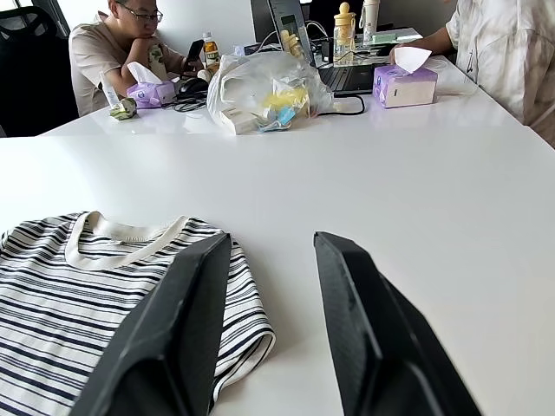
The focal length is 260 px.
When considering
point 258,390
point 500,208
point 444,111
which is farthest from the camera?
point 444,111

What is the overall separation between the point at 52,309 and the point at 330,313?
289 millimetres

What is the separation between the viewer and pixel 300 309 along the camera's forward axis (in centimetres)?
22.0

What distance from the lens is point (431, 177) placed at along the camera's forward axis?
35.1cm

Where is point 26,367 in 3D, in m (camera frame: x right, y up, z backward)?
(-0.200, -0.114, -0.206)

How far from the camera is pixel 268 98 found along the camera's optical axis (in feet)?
1.854

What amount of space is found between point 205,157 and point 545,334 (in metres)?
0.488

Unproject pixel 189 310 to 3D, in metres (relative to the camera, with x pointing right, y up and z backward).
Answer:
(-0.021, -0.021, -0.063)

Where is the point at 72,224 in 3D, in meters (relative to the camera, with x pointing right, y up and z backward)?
(-0.272, 0.001, -0.353)

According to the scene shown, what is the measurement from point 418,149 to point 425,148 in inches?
0.44

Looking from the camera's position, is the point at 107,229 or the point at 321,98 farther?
the point at 321,98

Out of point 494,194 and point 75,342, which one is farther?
point 494,194

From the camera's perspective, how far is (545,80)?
0.564 m

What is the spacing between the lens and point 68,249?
31.5cm

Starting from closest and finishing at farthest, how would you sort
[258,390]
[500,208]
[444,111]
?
[258,390] → [500,208] → [444,111]

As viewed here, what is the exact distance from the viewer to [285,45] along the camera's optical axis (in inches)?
27.20

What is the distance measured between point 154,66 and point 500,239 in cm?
126.0

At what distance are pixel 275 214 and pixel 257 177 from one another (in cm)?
10.2

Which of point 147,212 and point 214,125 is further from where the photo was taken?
point 214,125

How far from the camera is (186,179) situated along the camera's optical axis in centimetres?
42.7

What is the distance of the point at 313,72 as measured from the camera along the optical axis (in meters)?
0.573

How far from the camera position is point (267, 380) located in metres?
0.181

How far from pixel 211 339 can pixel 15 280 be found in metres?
0.339
